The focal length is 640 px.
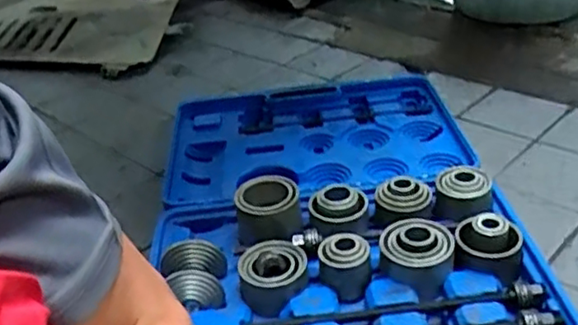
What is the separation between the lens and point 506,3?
4.749ft

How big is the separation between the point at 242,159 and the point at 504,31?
67.2cm

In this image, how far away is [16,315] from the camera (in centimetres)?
23.5

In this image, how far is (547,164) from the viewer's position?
40.29 inches

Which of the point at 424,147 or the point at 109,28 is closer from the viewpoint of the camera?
the point at 424,147

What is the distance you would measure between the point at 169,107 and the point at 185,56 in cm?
35.0

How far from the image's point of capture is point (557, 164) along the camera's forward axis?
1015 millimetres

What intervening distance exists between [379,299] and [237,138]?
469 millimetres

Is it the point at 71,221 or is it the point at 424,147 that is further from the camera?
the point at 424,147

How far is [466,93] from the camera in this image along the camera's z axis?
1.303 meters

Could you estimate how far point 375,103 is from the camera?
45.47 inches

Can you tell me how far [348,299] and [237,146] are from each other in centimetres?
41.8

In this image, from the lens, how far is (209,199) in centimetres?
94.3

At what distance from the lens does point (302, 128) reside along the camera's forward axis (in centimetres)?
112.6

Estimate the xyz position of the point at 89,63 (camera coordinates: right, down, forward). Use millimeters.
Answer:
(-467, -230, 1511)

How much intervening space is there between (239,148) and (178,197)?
0.578 feet

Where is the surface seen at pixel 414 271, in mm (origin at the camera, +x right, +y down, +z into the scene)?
(147, 128, 754)

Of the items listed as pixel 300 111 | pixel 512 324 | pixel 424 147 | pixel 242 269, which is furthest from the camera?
pixel 300 111

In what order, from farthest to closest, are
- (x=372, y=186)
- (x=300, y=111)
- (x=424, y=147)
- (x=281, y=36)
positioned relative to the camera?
1. (x=281, y=36)
2. (x=300, y=111)
3. (x=424, y=147)
4. (x=372, y=186)

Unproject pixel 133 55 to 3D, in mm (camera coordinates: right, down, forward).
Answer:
(-358, -247, 1492)

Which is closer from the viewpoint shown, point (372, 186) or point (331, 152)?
point (372, 186)

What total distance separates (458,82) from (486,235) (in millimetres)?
616

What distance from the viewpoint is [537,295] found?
2.374 feet
